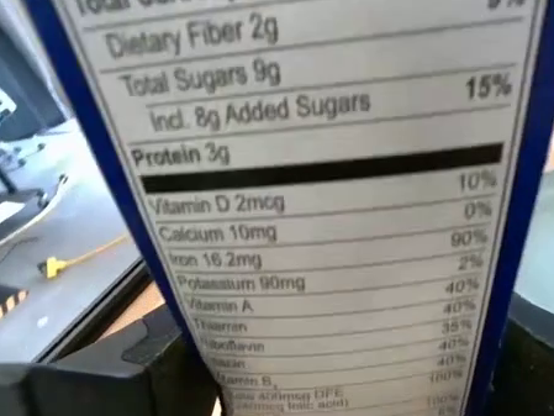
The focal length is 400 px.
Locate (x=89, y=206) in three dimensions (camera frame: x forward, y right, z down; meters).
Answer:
(2.688, -1.232, -0.007)

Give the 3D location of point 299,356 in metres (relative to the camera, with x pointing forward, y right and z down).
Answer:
(0.067, 0.004, 0.025)

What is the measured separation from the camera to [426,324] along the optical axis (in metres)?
0.061

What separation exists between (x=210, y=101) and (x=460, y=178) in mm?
32

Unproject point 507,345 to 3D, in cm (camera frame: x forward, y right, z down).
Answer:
(7.1, 4.3, 2.5)

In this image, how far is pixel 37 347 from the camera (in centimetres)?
168.7

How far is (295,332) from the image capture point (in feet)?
0.210

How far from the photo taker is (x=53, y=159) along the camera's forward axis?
144.49 inches

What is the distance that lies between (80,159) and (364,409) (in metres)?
3.815

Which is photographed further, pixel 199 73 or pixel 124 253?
pixel 124 253

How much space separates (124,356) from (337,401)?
0.038 metres

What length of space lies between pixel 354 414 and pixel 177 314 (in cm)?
3.8

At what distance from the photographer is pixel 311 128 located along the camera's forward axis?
4.8 centimetres

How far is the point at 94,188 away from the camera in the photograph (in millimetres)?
2901

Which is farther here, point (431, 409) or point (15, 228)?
point (15, 228)

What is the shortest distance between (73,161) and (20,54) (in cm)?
125.5

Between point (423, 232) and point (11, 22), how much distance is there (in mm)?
4727

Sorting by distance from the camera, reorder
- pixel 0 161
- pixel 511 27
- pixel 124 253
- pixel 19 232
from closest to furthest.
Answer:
pixel 511 27
pixel 124 253
pixel 19 232
pixel 0 161

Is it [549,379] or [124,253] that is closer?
[549,379]

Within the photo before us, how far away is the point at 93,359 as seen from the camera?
0.200ft

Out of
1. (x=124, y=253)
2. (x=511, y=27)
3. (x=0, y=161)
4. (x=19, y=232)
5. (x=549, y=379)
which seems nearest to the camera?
(x=511, y=27)

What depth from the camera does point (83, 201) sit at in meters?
2.776

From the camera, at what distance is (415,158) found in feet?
0.160
